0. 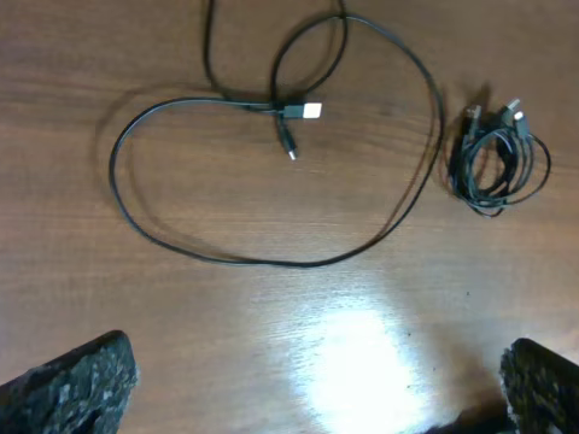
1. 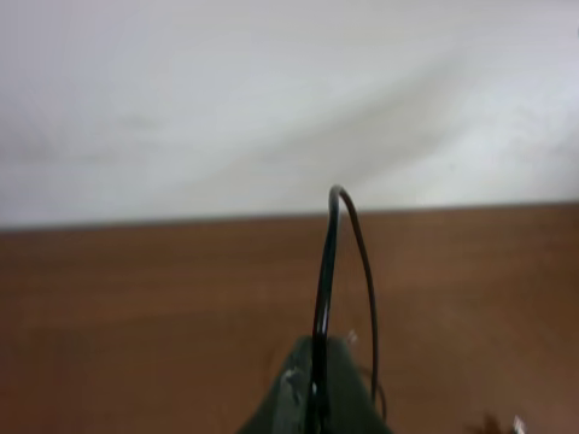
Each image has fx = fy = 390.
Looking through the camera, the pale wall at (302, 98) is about 47.3 centimeters away.
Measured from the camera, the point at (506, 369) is 49.7 centimeters away.
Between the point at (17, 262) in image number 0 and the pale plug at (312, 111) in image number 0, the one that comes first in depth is the point at (17, 262) in image number 0.
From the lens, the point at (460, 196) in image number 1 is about 68.1 centimeters away.
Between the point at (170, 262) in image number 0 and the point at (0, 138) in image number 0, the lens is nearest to the point at (0, 138) in image number 0.
